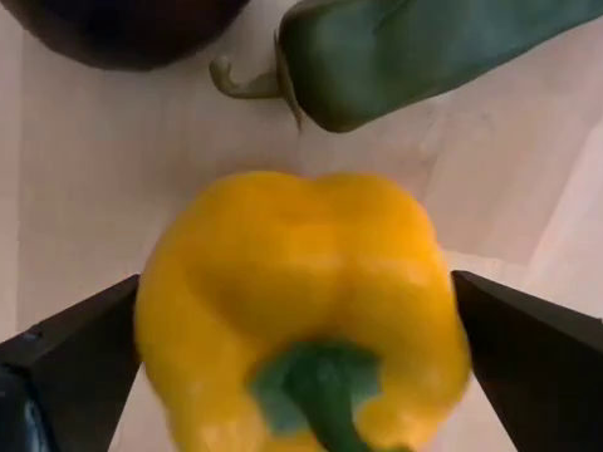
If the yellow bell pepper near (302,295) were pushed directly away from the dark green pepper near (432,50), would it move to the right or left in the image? Left.
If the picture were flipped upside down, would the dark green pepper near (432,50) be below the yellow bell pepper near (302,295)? Yes.
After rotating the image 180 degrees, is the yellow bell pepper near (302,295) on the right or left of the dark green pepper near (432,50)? Right.
